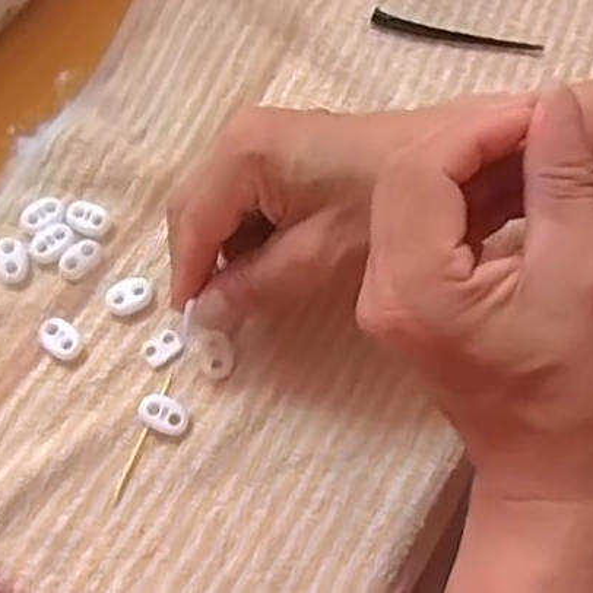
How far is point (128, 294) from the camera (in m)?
0.387
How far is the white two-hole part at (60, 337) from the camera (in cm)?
38.2
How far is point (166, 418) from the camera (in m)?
0.364
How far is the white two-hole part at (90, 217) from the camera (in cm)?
40.2
